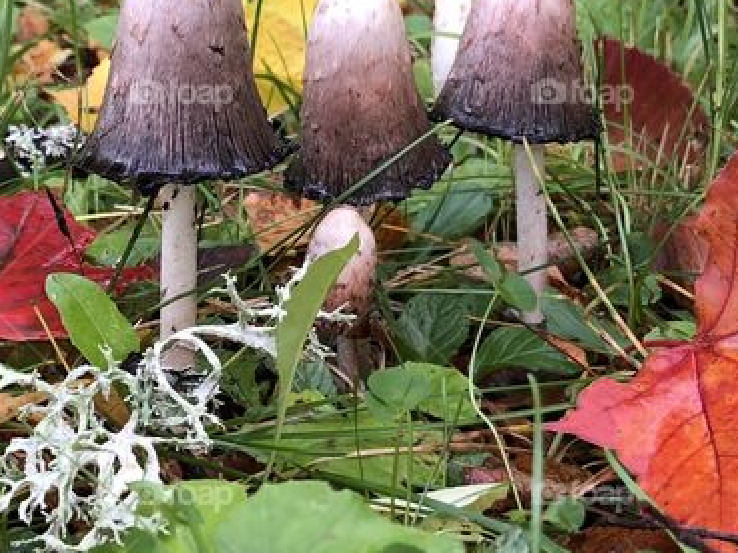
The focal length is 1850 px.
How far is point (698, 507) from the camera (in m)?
0.335
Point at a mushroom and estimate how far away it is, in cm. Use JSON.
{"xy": [181, 93], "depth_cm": 37.4}
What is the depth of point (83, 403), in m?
0.359
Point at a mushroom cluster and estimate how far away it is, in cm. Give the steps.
Location: (343, 97)
Edge pixels: (103, 109), (584, 81)
Apparent size = sqrt((584 - 103)^2 + (109 - 81)^2) = 482 px
Physical size ≈ 10.4 cm
Depth = focal length * physical size / apparent size = 1850 * 10.4 / 482 = 39.9 cm
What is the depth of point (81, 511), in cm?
34.9
